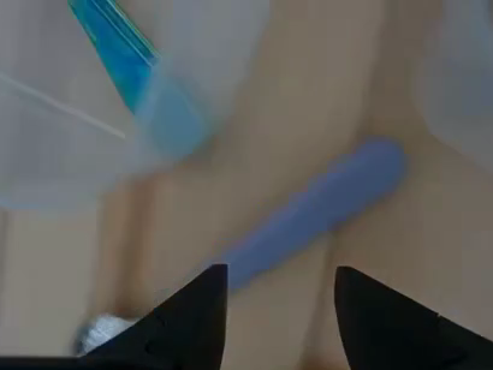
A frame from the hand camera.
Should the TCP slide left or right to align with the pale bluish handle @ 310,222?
Right

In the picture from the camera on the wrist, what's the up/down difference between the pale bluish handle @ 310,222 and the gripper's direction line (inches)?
Up: 0.3 in

